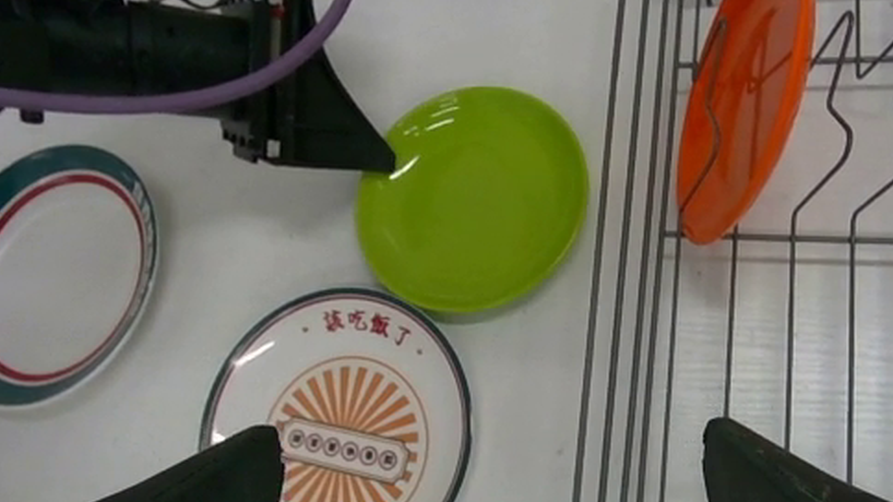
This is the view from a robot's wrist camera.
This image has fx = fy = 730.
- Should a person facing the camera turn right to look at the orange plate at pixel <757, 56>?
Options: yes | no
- no
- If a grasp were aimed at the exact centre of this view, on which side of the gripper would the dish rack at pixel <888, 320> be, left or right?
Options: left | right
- right
